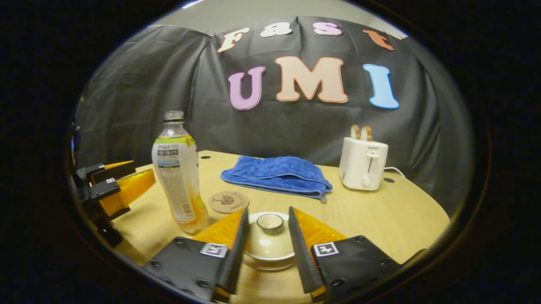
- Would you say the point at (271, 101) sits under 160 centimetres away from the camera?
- yes
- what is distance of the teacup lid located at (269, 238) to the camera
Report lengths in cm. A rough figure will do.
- 11 centimetres from the camera.
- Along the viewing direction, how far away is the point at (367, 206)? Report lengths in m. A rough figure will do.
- Depth: 0.26 metres.
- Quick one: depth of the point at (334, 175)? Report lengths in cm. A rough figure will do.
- Roughly 50 centimetres.
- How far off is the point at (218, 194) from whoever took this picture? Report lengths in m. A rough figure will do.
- The depth is 0.31 metres.
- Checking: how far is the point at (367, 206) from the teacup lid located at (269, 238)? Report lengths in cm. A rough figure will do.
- Around 30 centimetres.
